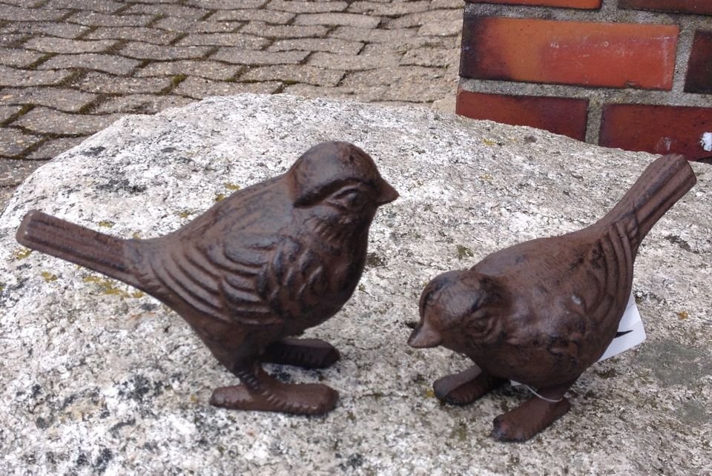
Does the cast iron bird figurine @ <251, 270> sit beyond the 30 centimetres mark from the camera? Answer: Yes
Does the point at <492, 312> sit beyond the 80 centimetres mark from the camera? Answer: No
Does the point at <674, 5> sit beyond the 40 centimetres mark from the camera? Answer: Yes
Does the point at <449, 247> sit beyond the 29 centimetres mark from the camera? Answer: Yes
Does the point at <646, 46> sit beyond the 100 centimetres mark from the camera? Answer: No
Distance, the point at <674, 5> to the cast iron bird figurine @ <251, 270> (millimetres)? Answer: ~305 millimetres
